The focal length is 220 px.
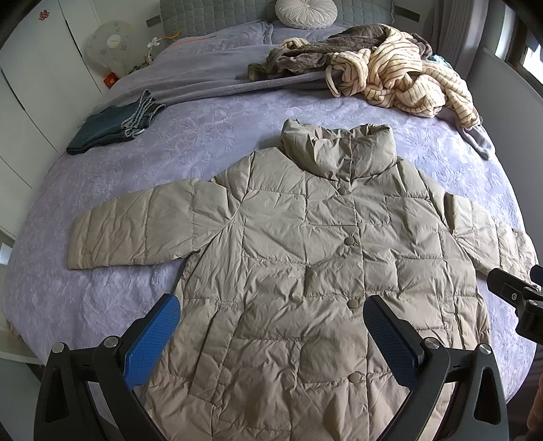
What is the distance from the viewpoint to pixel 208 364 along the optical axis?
23.3cm

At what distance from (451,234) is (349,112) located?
403mm

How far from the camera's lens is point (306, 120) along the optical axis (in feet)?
1.600

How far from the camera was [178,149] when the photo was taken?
0.470 m

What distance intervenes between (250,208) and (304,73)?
445 mm

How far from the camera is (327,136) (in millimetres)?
410

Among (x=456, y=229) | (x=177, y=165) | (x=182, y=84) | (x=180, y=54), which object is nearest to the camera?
(x=456, y=229)

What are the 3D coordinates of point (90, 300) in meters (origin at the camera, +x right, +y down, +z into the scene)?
(-0.349, 0.149, 0.290)

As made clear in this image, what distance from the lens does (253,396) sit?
201 mm

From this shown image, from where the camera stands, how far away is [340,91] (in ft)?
1.761

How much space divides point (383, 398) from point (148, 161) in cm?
63.3

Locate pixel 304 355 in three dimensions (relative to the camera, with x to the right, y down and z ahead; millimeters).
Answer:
(40, 161, 223)

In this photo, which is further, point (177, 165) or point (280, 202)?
point (177, 165)

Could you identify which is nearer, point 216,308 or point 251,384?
point 251,384

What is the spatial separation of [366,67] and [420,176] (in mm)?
319

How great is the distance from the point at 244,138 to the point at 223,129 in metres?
0.073

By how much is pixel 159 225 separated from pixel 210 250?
0.107m

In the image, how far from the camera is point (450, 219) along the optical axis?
0.301 meters

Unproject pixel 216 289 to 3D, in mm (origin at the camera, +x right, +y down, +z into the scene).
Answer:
(-78, 98, 295)

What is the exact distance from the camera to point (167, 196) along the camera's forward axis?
36.9 centimetres

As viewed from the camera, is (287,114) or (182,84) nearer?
(287,114)

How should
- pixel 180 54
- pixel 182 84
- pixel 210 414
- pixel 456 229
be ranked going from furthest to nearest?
pixel 180 54 > pixel 182 84 > pixel 456 229 > pixel 210 414

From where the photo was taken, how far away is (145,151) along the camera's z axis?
1.563 feet
